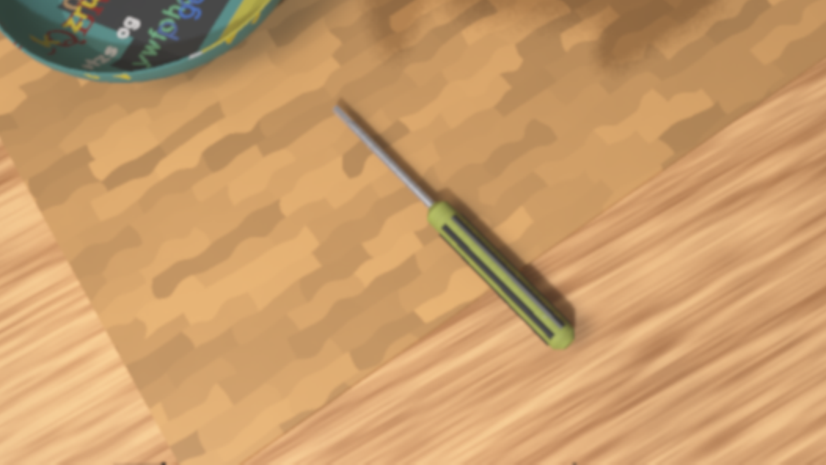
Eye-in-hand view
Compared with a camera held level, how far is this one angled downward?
68 deg.
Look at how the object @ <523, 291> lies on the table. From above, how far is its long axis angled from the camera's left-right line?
49 deg.
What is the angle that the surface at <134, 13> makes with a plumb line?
90 deg.
